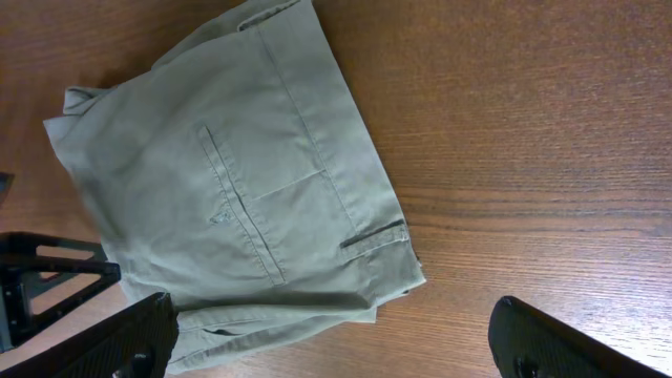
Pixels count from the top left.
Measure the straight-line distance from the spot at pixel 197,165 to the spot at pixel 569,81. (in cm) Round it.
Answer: Around 27 centimetres, point to point.
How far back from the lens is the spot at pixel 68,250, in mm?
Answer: About 369 millimetres.
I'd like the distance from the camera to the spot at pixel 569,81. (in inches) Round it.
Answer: It's 8 inches away.
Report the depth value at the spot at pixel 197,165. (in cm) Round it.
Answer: Close to 28 centimetres.
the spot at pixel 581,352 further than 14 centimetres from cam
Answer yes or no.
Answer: No
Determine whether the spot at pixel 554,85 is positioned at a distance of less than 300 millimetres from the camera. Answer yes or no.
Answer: Yes
